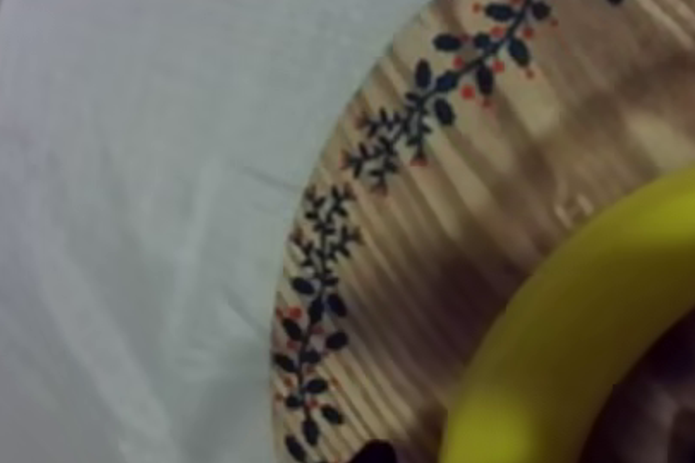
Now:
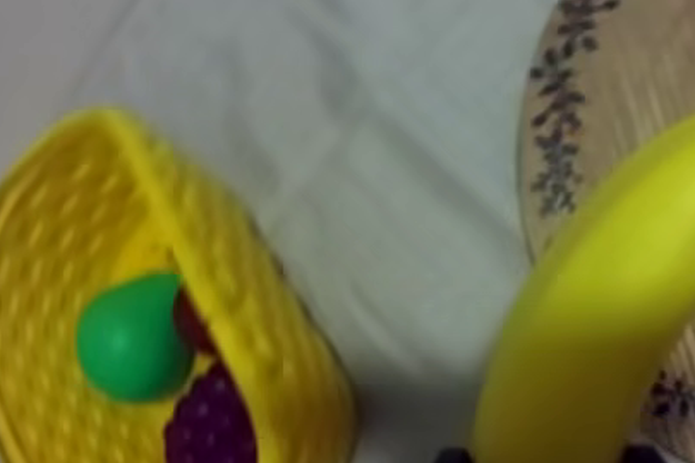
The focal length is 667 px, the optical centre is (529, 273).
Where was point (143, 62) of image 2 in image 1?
out of view
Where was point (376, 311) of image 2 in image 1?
out of view
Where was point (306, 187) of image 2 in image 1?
out of view
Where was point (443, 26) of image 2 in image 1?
[197, 449]
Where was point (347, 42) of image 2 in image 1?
out of view
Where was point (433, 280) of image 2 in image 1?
out of view
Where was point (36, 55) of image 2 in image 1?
out of view
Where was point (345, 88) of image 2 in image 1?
out of view
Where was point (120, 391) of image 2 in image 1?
out of view
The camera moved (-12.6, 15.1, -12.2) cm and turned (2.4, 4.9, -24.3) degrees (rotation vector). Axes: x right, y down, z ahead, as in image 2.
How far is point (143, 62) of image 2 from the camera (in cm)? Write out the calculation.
In image 1: out of view, so can't triangulate
Estimated depth ≈ 39.3 cm
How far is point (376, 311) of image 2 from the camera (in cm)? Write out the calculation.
In image 1: out of view, so can't triangulate
Estimated depth ≈ 34.6 cm
